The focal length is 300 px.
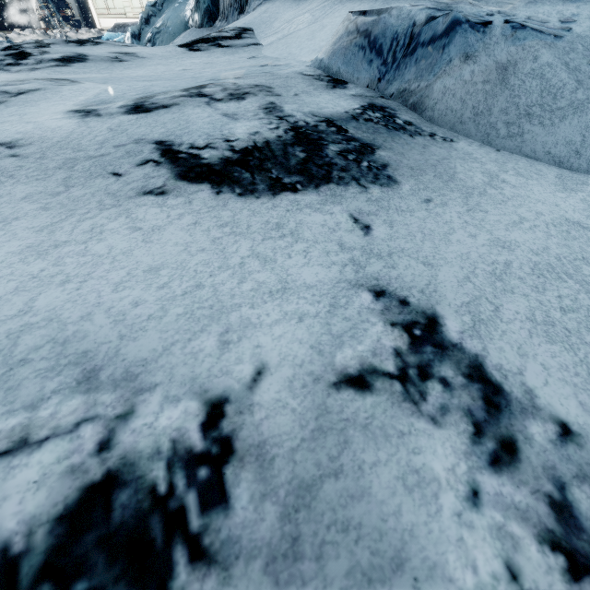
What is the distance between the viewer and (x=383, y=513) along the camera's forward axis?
1.71 feet

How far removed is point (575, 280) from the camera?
1079 millimetres

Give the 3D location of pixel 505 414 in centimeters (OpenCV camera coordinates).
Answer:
(49, 28, 68)

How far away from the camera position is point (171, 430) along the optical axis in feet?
1.92

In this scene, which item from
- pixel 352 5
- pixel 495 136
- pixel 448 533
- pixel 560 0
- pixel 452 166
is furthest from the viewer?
pixel 352 5

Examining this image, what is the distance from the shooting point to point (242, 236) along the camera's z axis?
42.6 inches

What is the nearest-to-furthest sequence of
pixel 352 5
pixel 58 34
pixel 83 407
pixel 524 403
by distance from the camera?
pixel 83 407
pixel 524 403
pixel 352 5
pixel 58 34

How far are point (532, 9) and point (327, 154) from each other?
2637mm

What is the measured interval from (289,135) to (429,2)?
7.60 feet

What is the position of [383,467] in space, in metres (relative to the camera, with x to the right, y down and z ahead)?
(0.17, 0.33, 0.57)

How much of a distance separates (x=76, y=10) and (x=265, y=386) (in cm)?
4926

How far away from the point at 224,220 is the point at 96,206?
53 centimetres

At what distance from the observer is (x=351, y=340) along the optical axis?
776 mm

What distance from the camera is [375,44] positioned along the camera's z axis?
112 inches

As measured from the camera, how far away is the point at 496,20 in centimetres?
233

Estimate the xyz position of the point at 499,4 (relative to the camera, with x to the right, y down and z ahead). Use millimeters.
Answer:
(1860, -2650, 2688)

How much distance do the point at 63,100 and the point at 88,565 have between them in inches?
136

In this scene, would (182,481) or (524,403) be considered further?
(524,403)

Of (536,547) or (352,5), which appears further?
(352,5)

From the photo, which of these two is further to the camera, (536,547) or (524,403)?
(524,403)

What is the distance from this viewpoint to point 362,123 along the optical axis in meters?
2.05

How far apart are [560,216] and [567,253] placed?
39cm

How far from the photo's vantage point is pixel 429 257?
1.09m
